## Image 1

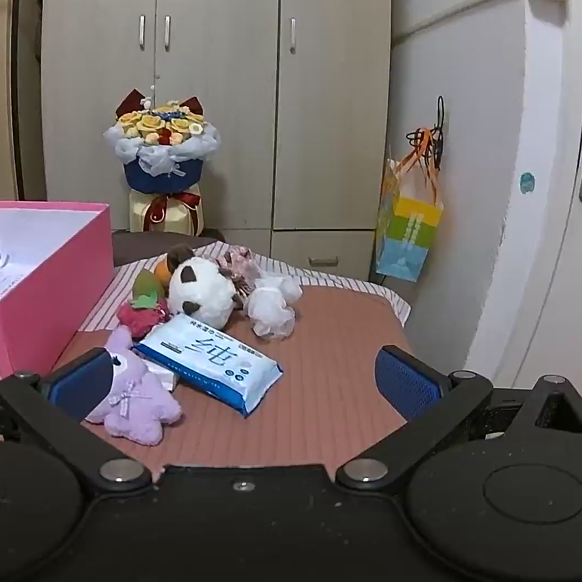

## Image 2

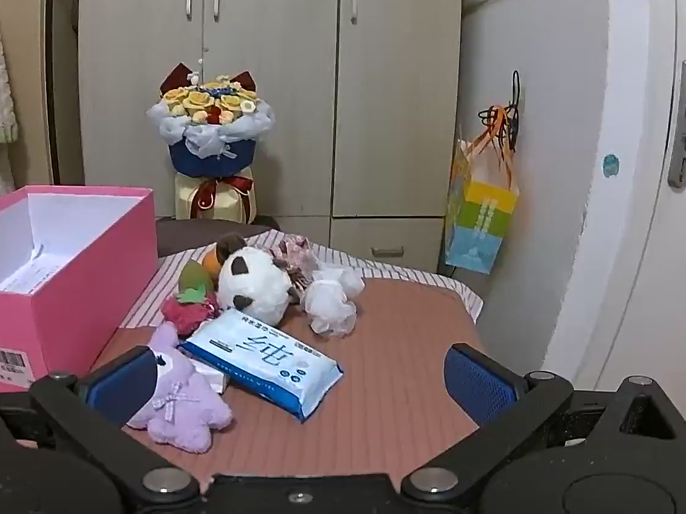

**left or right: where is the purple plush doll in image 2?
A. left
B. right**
A

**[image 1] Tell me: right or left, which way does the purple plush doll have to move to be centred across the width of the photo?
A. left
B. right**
B

